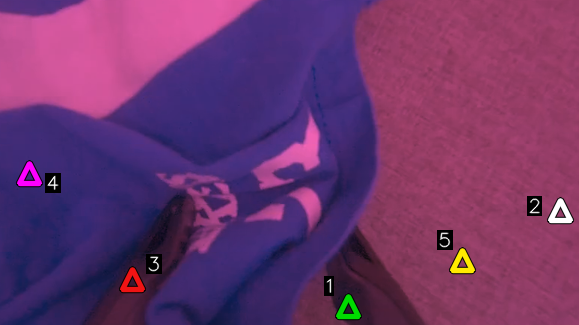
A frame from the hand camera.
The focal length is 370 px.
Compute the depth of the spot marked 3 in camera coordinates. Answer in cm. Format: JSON {"answer_cm": 7.5}
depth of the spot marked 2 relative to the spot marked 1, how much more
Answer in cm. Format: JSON {"answer_cm": 2.3}
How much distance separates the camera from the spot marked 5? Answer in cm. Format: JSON {"answer_cm": 10.1}
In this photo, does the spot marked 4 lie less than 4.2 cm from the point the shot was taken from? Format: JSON {"answer": false}
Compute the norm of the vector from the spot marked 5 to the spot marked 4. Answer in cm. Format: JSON {"answer_cm": 11.5}
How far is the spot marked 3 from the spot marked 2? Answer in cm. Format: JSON {"answer_cm": 11.1}
